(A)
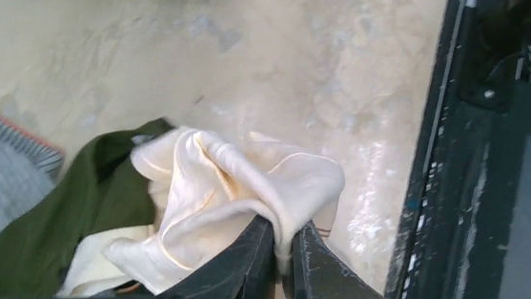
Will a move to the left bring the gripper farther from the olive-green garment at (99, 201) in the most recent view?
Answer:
No
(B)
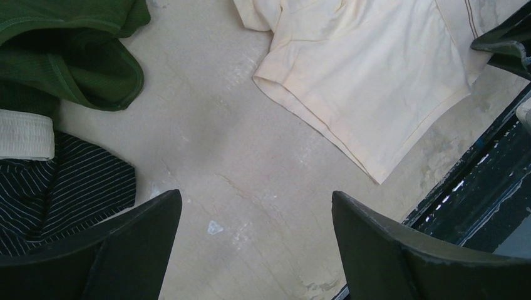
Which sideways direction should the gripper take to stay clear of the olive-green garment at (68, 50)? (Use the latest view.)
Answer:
Right
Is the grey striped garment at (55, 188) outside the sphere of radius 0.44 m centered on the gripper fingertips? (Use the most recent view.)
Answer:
No
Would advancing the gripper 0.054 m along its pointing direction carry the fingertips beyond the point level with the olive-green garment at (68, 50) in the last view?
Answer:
No
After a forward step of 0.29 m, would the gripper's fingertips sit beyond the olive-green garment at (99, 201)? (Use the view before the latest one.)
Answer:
Yes
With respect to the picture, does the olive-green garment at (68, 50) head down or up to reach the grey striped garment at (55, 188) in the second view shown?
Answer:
Down
